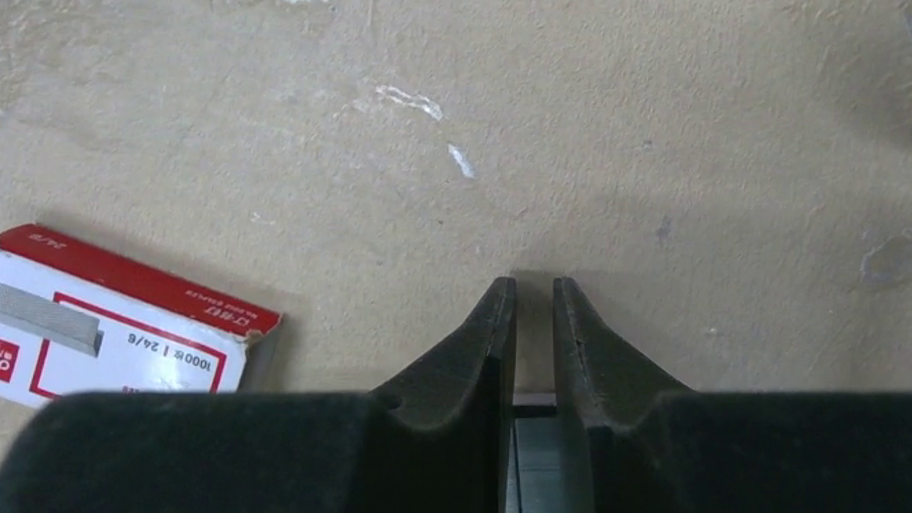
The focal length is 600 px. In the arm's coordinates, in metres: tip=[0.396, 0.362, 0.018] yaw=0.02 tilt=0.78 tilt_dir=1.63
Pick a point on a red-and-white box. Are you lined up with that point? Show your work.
Red-and-white box: at (73, 321)
Spot straight below the gripper: (534, 286)
Error right in the picture ≈ -0.108 m
Error up in the picture ≈ -0.006 m
Picture right, in the arm's axes = (cos(yaw), sin(yaw)) = (cos(0.02), sin(0.02)) = (1.000, 0.020)
Picture up, in the arm's axes = (-sin(yaw), cos(yaw)) = (-0.020, 1.000)
Move = error right × picture right + error up × picture up = -0.108 × (1.000, 0.020) + (-0.006) × (-0.020, 1.000) = (-0.108, -0.008) m
New position = tip + move = (0.396, 0.362) + (-0.108, -0.008) = (0.288, 0.354) m
Length of the move = √((-0.108)² + (-0.008)²) = 0.108 m
Lined up (within 0.02 m)? 0.108 ≥ 0.02, so no
